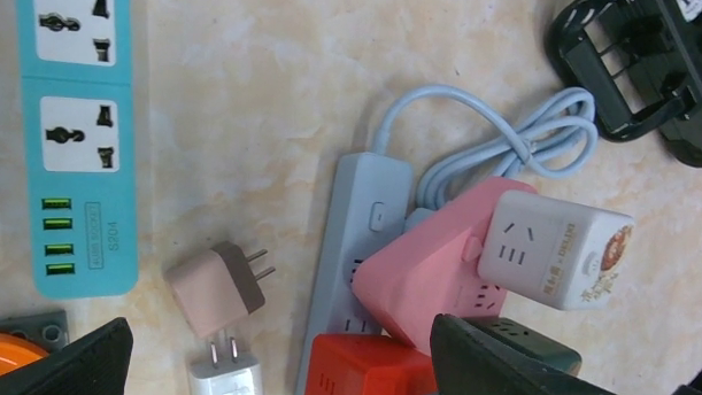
The estimated width of the white plug at pixel [554, 245] is 7 cm.
The white plug at pixel [554, 245] appears at a camera distance of 27 cm.
